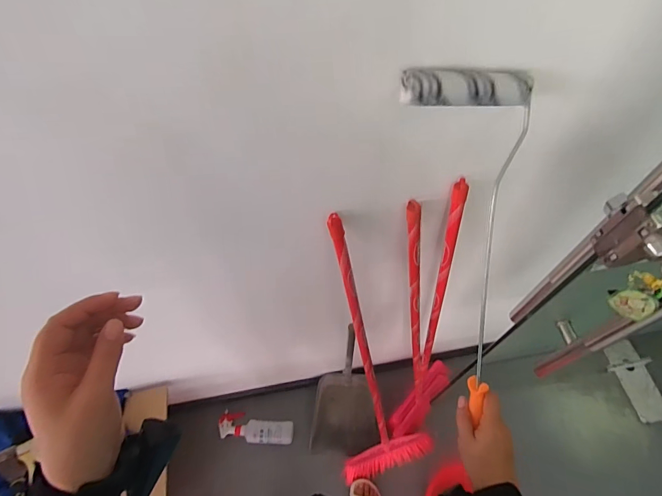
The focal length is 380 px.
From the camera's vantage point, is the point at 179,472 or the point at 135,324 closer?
the point at 135,324

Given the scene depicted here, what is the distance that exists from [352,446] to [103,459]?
1301 millimetres

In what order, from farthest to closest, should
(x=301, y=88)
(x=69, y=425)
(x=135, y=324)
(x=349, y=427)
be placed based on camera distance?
(x=349, y=427)
(x=301, y=88)
(x=135, y=324)
(x=69, y=425)

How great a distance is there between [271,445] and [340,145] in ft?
4.056

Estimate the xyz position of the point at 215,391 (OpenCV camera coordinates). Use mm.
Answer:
(-382, 477, 1270)

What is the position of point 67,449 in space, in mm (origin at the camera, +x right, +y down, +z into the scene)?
(-190, 146, 280)

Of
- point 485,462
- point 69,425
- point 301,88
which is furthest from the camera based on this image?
point 301,88

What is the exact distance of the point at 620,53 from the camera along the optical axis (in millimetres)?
505

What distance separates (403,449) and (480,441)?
3.165 ft

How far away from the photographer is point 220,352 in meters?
1.127

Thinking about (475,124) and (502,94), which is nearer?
(502,94)

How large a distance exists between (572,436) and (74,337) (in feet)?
6.342

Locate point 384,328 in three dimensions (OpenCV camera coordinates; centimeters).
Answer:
(17.4, 26.1, 120.8)

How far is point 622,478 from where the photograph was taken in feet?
4.740

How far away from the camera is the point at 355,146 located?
0.584 metres

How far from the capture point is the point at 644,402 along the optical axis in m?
1.487

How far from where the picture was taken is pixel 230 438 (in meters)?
1.415

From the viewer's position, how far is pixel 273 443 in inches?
54.94

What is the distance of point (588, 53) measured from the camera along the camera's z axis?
1.724 ft

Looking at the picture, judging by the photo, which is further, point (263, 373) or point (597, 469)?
point (597, 469)

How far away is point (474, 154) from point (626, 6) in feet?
0.834

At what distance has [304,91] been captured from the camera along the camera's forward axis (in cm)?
54.4

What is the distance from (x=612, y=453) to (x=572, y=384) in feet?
0.913
